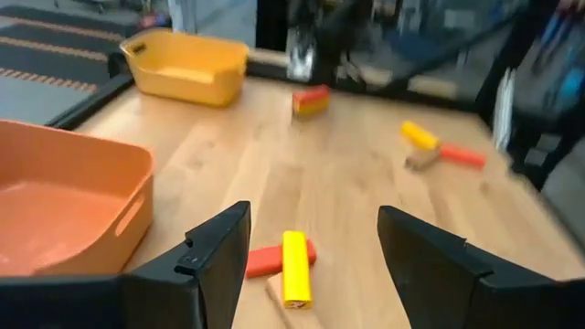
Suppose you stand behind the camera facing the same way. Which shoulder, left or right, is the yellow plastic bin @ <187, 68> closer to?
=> left
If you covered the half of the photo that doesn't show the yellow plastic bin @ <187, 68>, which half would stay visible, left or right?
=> left
